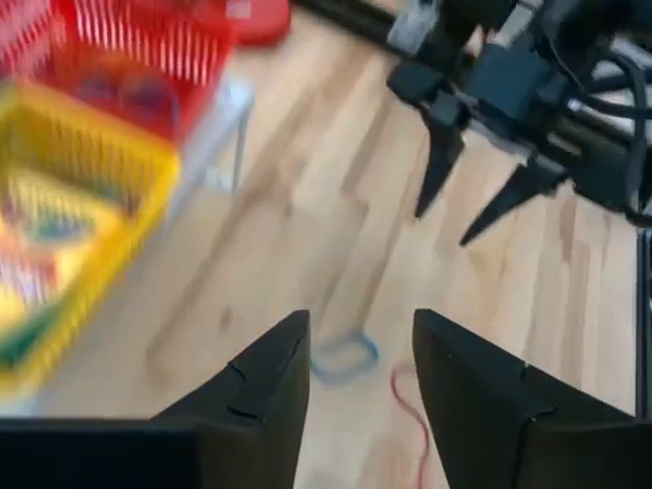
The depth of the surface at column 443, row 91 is 33 cm.
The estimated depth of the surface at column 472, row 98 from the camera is 29 cm.
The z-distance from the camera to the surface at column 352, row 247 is 49 cm.
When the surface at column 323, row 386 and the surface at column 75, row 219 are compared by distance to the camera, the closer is the surface at column 75, row 219.
